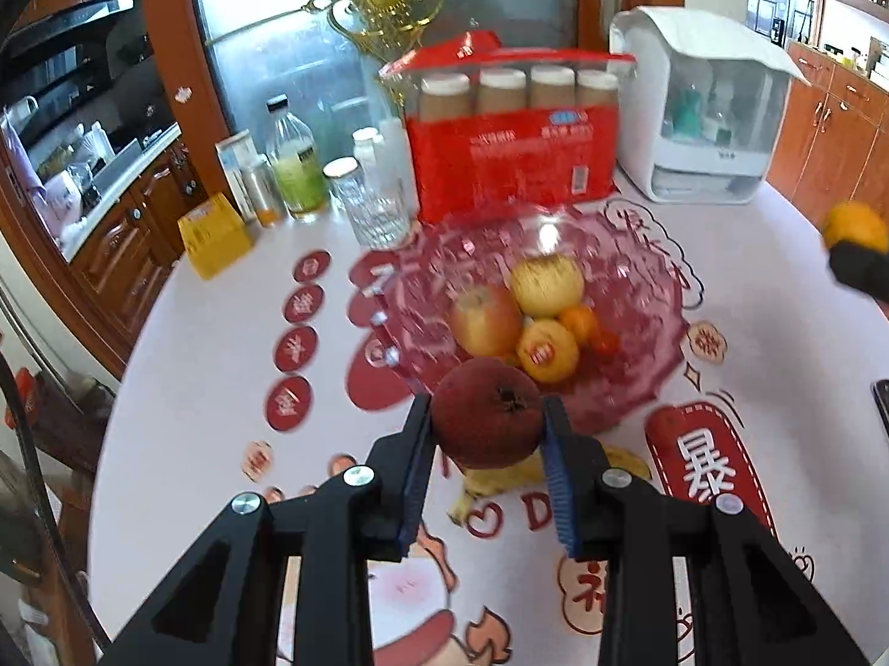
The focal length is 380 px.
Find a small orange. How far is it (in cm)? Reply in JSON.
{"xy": [577, 319], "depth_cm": 34.1}
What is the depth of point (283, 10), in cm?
38.6
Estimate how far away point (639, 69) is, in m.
0.42
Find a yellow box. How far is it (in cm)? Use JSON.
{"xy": [213, 232], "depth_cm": 47.2}
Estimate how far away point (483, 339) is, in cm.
32.1
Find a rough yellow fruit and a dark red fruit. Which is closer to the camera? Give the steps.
Rough yellow fruit: at (546, 347), depth: about 30.4 cm
Dark red fruit: at (485, 405), depth: about 10.0 cm
Depths: 10.0 < 30.4
Answer: dark red fruit
